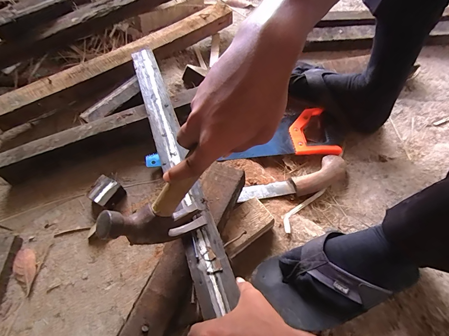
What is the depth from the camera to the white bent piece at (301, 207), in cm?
50.8
